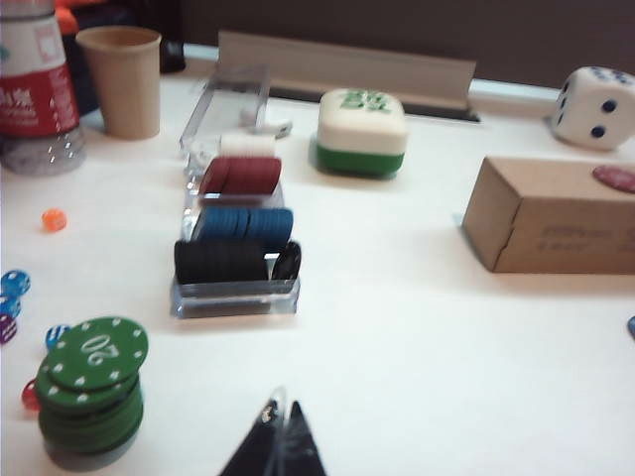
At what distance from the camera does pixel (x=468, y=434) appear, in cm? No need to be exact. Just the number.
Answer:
23
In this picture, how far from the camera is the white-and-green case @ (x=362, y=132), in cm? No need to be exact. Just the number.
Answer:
41
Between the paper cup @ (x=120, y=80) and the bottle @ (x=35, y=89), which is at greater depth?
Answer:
paper cup
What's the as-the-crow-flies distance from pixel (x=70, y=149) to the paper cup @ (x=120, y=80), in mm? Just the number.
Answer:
79
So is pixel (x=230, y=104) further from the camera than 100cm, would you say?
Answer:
no
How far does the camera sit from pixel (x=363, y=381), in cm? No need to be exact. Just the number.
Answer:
25
